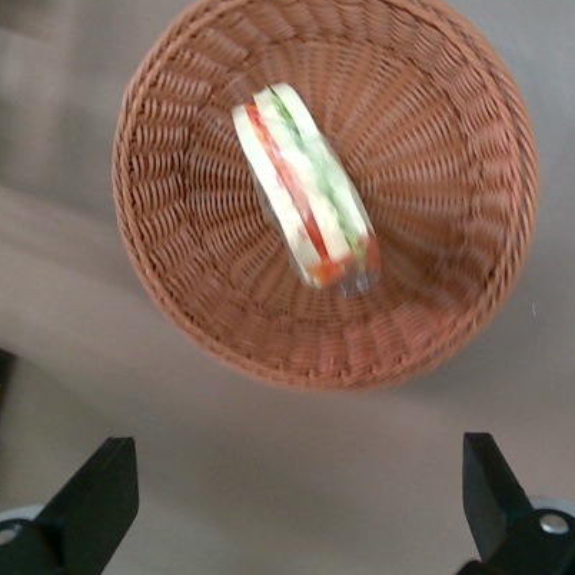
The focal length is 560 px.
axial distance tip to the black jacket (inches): No black jacket visible
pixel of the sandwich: (x=306, y=188)
